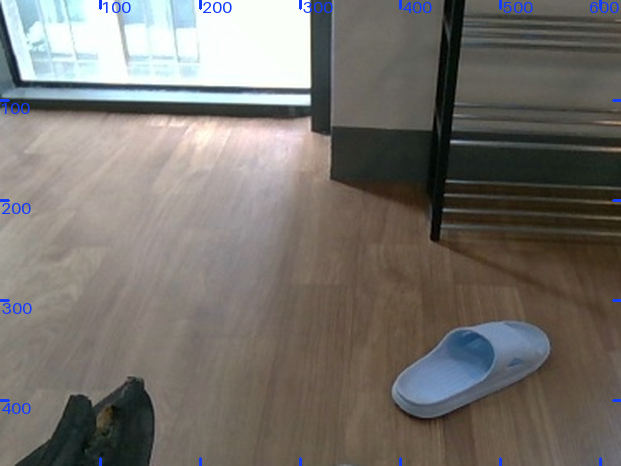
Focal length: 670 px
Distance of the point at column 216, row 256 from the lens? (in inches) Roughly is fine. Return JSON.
{"estimate_in": 44}
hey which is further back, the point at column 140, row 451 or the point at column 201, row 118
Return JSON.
{"estimate": "point at column 201, row 118"}
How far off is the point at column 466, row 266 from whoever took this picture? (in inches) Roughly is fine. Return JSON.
{"estimate_in": 42}
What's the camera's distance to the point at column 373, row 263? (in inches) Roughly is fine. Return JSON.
{"estimate_in": 43}
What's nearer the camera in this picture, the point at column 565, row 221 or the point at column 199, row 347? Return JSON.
{"estimate": "point at column 199, row 347"}
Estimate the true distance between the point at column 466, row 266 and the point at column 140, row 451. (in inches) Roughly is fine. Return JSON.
{"estimate_in": 40}
